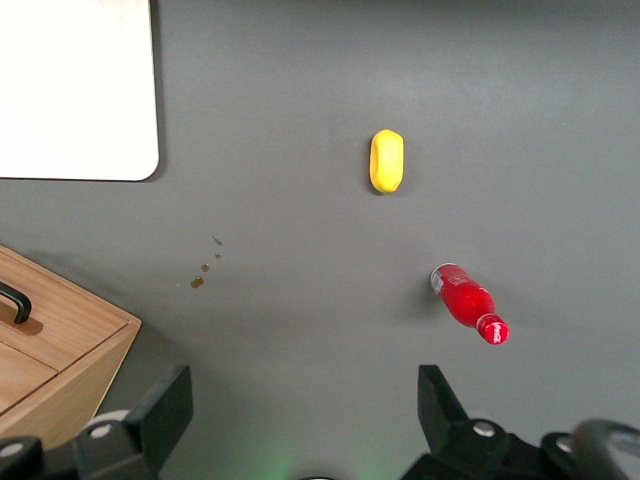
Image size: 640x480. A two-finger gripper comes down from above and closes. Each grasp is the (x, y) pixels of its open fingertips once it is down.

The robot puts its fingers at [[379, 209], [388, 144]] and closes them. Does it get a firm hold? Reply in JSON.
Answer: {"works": false, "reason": "finger_hits_object"}

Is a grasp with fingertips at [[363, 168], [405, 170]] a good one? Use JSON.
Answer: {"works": true}

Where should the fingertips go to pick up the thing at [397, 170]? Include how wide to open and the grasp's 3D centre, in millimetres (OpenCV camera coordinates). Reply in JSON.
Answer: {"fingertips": [[363, 162], [407, 162]], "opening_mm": 61, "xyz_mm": [83, -108, 531]}

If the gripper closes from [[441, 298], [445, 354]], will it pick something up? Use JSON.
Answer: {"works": false, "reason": "misses"}

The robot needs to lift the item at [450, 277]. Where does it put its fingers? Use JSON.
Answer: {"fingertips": [[453, 330], [510, 301]]}

